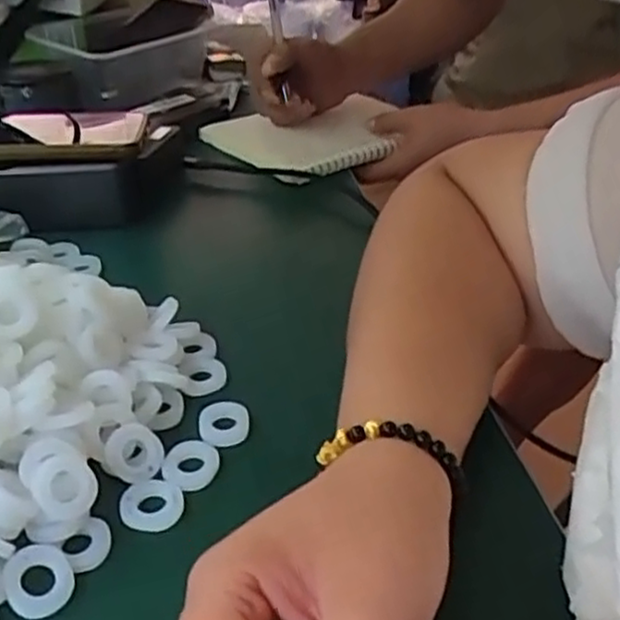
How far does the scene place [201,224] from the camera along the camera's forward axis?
553 millimetres

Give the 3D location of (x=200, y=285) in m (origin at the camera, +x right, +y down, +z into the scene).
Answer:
(-0.079, -0.018, 0.524)

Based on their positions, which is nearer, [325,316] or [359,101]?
[325,316]

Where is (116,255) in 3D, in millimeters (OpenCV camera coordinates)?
(-135, -38, 504)

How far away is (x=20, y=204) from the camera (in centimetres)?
52.1

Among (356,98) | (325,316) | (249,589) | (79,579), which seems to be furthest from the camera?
(356,98)

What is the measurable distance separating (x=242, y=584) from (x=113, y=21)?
0.713 meters

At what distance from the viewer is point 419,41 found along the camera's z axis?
752 mm

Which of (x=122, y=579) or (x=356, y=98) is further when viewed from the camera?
(x=356, y=98)

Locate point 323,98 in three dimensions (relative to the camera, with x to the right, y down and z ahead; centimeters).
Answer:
(1.3, -20.1, 68.5)

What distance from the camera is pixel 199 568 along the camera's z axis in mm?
216

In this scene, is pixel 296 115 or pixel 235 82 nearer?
pixel 296 115

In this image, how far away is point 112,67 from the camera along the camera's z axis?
0.653 metres

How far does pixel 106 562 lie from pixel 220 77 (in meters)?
0.573

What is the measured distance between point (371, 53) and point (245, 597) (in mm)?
622

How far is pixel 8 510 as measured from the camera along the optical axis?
0.289 meters

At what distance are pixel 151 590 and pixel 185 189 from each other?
349 millimetres

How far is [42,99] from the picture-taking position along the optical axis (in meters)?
0.644

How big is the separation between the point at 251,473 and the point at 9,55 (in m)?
0.537

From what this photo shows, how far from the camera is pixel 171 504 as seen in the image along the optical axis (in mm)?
322

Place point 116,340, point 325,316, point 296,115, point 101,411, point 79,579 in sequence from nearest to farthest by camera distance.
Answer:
point 79,579 → point 101,411 → point 116,340 → point 325,316 → point 296,115

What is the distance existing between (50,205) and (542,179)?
0.349 m

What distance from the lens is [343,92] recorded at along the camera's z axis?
0.706 metres
